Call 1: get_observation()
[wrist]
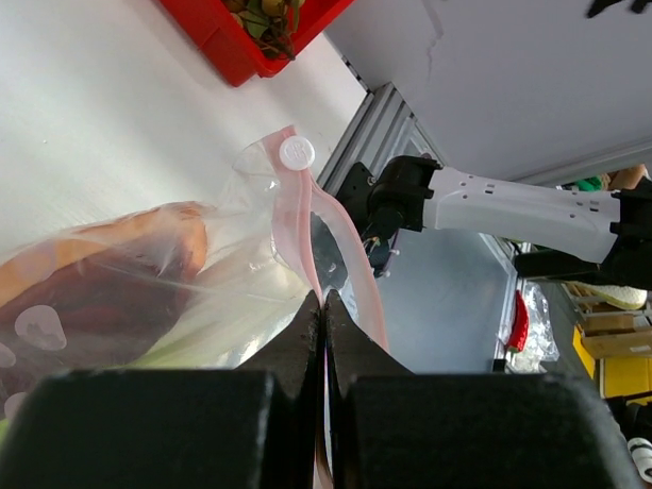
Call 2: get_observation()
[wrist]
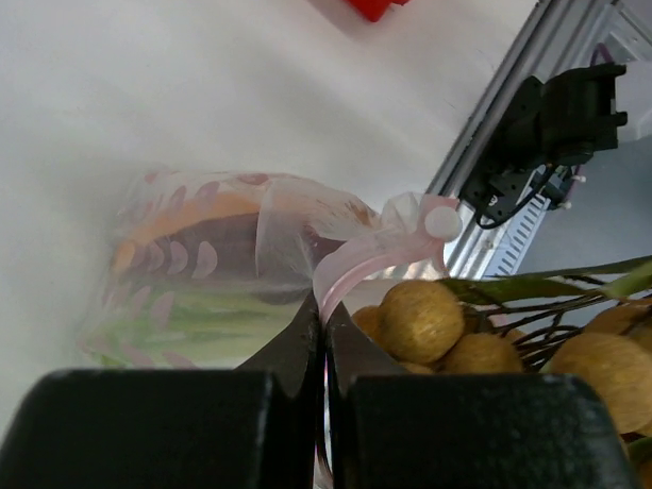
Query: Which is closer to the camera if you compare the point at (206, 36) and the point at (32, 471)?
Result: the point at (32, 471)
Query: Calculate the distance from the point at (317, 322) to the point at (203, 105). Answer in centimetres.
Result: roughly 38.0 centimeters
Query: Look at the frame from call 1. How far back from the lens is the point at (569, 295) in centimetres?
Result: roughly 370.9 centimeters
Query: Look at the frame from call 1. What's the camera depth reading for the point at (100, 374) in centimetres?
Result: roughly 3.3 centimeters
